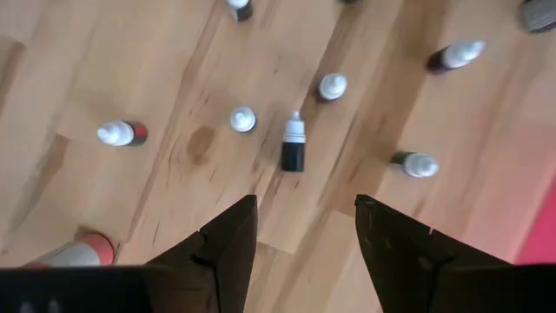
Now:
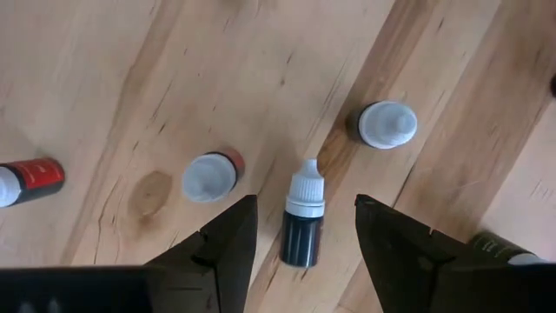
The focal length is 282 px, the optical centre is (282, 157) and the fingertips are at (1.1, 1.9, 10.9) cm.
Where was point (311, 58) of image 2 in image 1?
[292, 57]
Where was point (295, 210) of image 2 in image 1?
[289, 139]
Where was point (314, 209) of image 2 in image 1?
[300, 138]
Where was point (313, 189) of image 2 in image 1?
[298, 127]
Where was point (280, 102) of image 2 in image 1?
[275, 82]
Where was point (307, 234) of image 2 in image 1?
[296, 152]
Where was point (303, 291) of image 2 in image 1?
[297, 194]
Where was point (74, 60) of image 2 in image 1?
[152, 62]
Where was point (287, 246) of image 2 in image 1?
[285, 160]
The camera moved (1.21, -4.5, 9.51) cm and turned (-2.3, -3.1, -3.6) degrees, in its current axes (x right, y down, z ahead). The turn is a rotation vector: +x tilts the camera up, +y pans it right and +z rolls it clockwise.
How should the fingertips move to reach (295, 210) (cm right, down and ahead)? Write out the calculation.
Same point in image 1: (289, 139)
Lens distortion: small
Corrected for the turn = (289, 139) rotated by (2.3, 3.1, 3.6) degrees = (306, 128)
Shift in y = 128 - 210 = -82 px
Pixels from centre = 128 - 157 = -29 px
Depth = (focal length * move down - pixels from centre * move ahead) / shift = (282 * (-4.5) - (-29) * 9.51) / (-82) = (-1269 - (-275.79)) / (-82) = -993.21 / (-82) = 12.1 cm
Right of the camera = (x - centre x) * depth / focal length = (295 - 282) * 12.1 / 282 = 0.6 cm
Down from the camera = (y - centre y) * depth / focal length = (210 - 157) * 12.1 / 282 = 2.3 cm
Offset = (right, down, depth) - fingertips = (0.6, 2.3, 12.1) - (1.1, 1.9, 10.9) = (-0.5, 0.4, 1.2) cm
Between the fingers? maybe
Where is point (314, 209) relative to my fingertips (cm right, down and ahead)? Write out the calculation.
Same point in image 1: (300, 138)
Lens distortion: small
Corrected for the turn = (300, 138) rotated by (2.3, 3.1, 3.6) degrees = (317, 128)
Shift in y = 128 - 209 = -81 px
Pixels from centre = 128 - 157 = -29 px
Depth = (focal length * move down - pixels from centre * move ahead) / shift = (282 * (-4.5) - (-29) * 9.51) / (-81) = (-1269 - (-275.79)) / (-81) = -993.21 / (-81) = 12.3 cm
Right of the camera = (x - centre x) * depth / focal length = (314 - 282) * 12.3 / 282 = 1.4 cm
Down from the camera = (y - centre y) * depth / focal length = (209 - 157) * 12.3 / 282 = 2.3 cm
Offset = (right, down, depth) - fingertips = (1.4, 2.3, 12.3) - (1.1, 1.9, 10.9) = (0.3, 0.4, 1.4) cm
Between the fingers? maybe
